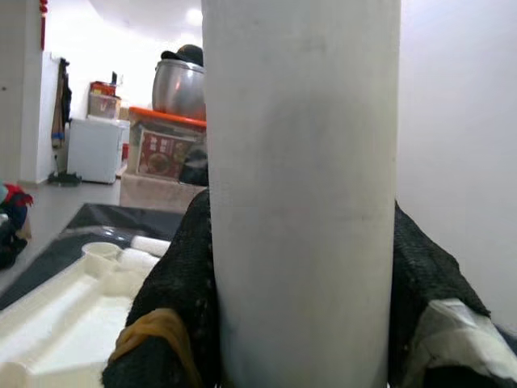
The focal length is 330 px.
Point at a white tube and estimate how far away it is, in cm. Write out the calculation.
Pixel: (300, 85)
Opposite edges: (211, 194), (393, 194)
Apparent span = 393 - 211 = 182 px
Physical span: about 3.3 cm
Distance = focal length * physical span / apparent span = 330 * 3.3 / 182 = 6.0 cm
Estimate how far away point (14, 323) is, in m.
0.33
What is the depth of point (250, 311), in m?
0.06
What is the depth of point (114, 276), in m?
0.47
